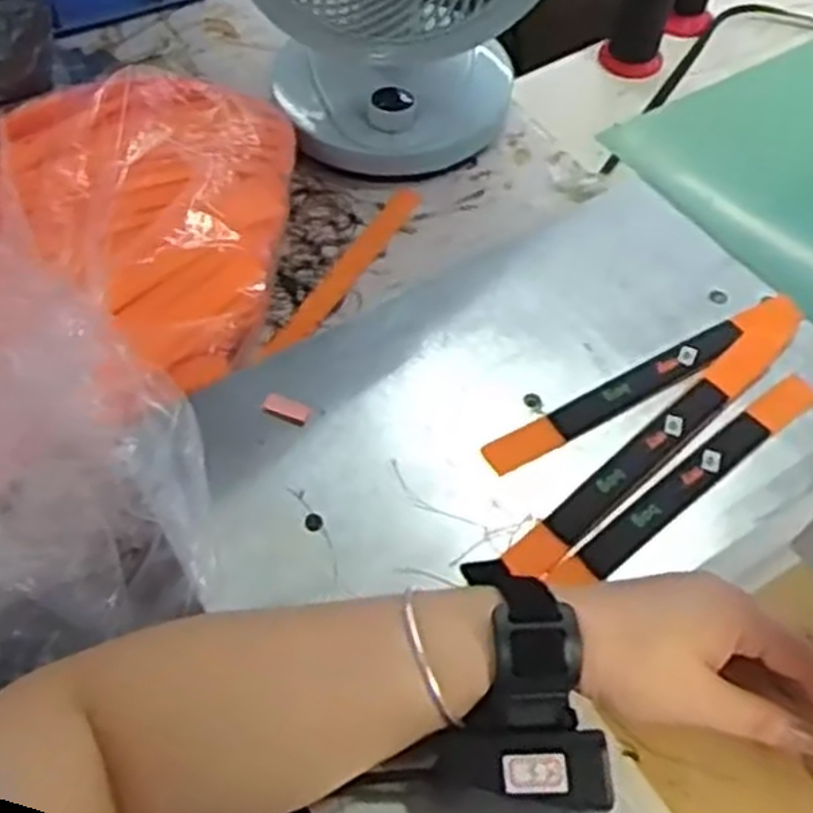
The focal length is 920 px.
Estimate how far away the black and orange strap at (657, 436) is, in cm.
52.3
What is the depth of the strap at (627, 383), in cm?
54.0
